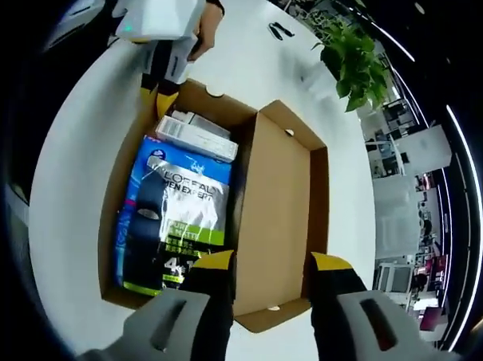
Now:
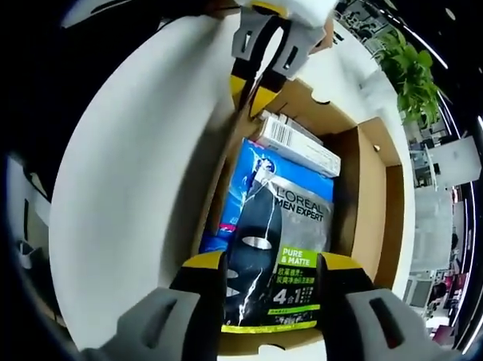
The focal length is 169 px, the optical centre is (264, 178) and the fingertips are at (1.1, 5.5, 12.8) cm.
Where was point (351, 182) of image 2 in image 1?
[244, 165]
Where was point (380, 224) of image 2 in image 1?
[303, 206]
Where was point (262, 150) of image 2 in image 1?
[158, 143]
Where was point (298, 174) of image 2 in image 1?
[188, 160]
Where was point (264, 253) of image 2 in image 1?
[154, 223]
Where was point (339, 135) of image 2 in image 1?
[244, 124]
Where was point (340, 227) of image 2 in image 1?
[234, 207]
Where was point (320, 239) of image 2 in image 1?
[209, 216]
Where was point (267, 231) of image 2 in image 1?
[156, 205]
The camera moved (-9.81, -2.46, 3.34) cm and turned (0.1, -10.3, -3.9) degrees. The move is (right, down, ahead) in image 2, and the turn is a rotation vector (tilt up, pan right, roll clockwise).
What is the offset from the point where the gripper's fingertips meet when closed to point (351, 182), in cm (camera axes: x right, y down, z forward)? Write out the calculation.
Same point in image 1: (244, 165)
Lens distortion: too large to triangulate
Depth ≈ 19.8 cm
Right of the camera ≈ 11.3 cm
Down from the camera ≈ 0.6 cm
From the fingertips = (right, down, depth) - fingertips = (11.3, 0.6, 19.8) - (1.1, 5.5, 12.8) = (10.2, -4.9, 7.0) cm
Is that point where the fingertips would close? no
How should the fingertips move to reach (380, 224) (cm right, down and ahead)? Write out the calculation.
Same point in image 1: (303, 206)
Lens distortion: too large to triangulate
Depth ≈ 23.5 cm
Right of the camera ≈ 20.1 cm
Down from the camera ≈ 8.0 cm
From the fingertips = (right, down, depth) - fingertips = (20.1, 8.0, 23.5) - (1.1, 5.5, 12.8) = (19.0, 2.5, 10.7) cm
Is that point where the fingertips would close? no
